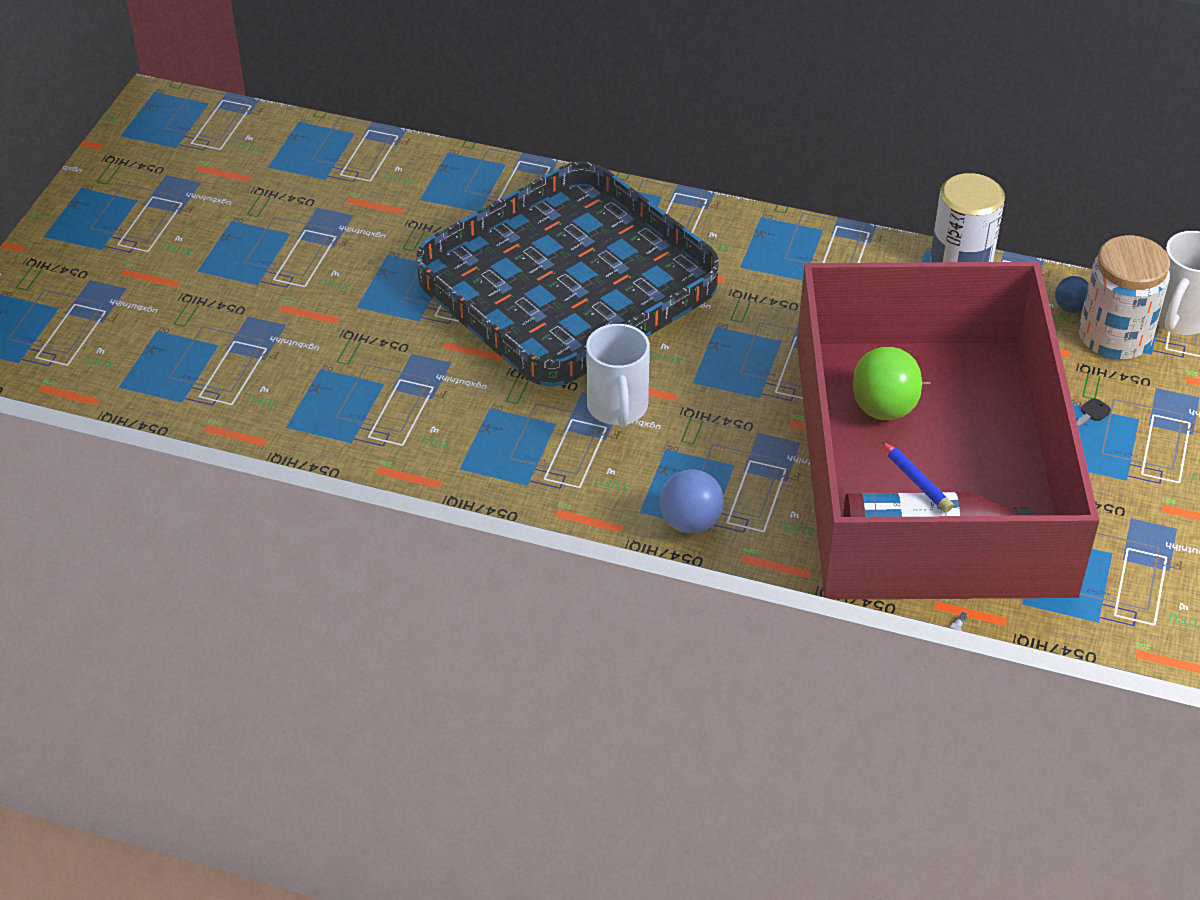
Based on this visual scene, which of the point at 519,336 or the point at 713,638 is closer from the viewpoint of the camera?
the point at 713,638

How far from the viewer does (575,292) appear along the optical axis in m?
2.423

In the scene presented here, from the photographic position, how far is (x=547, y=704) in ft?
7.044

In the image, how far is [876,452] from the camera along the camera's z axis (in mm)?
2248

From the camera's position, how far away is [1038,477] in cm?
222.3

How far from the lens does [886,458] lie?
2242 mm

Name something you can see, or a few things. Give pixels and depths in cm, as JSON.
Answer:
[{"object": "ball", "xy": [691, 501], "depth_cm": 212.5}, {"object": "key", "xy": [1093, 411], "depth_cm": 229.0}]

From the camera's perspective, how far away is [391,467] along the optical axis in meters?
2.237

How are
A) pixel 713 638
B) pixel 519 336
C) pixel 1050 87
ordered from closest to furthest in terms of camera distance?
pixel 713 638 → pixel 519 336 → pixel 1050 87

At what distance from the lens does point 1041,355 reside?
224.6 centimetres

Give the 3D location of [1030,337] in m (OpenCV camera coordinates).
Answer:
(0.479, -0.125, 2.300)

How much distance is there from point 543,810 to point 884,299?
68.5cm

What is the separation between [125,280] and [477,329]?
43.1 cm

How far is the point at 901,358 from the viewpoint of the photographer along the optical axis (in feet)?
7.334

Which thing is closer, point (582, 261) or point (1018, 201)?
point (582, 261)

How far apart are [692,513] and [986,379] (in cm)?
41.8

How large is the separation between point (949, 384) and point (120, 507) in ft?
3.005

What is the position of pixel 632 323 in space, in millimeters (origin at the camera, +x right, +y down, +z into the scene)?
(37, -143, 2340)
